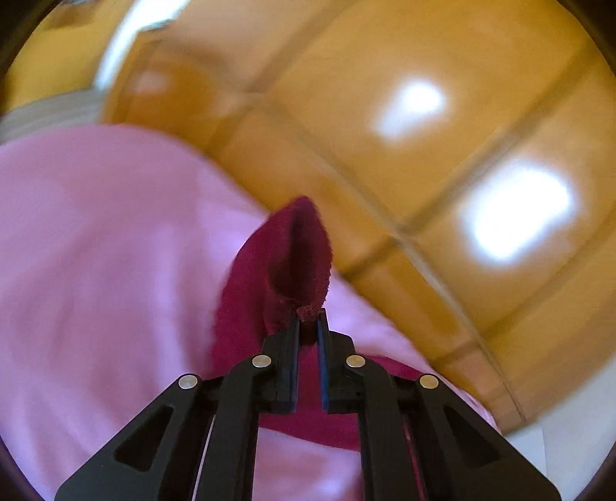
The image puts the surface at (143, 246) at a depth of 22.0 centimetres.
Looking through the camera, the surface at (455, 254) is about 43.5 centimetres away.
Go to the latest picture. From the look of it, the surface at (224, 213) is 34.0 centimetres from the camera.
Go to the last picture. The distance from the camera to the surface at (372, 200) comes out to 42.6 centimetres.
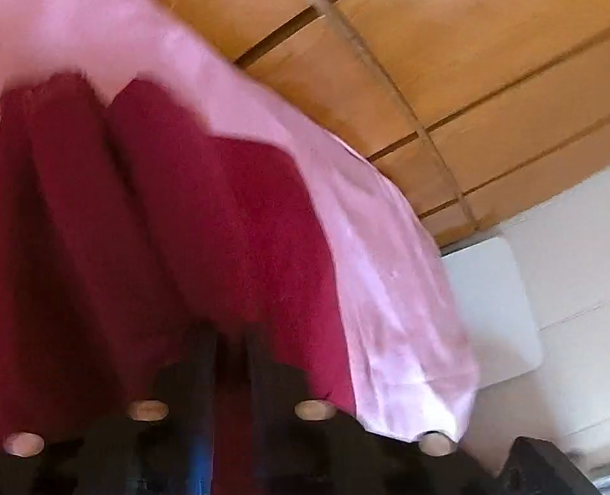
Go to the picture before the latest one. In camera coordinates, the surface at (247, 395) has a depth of 5.9 centimetres.
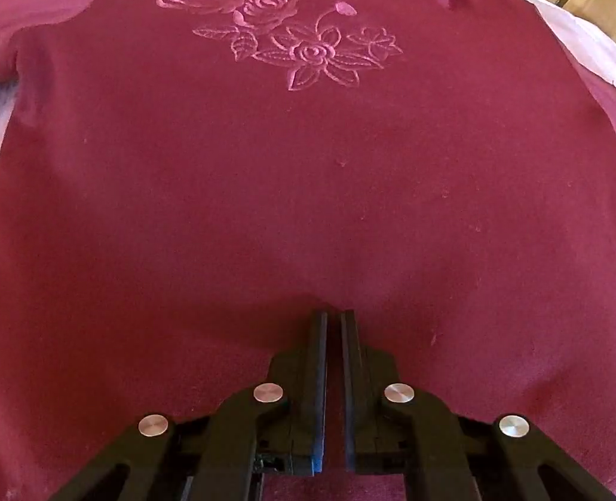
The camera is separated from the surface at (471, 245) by 15.8 centimetres.
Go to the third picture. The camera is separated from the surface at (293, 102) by 16.5 centimetres.
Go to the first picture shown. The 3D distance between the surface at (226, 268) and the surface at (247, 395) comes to 25.1 centimetres.
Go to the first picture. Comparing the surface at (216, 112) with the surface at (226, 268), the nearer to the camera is the surface at (226, 268).
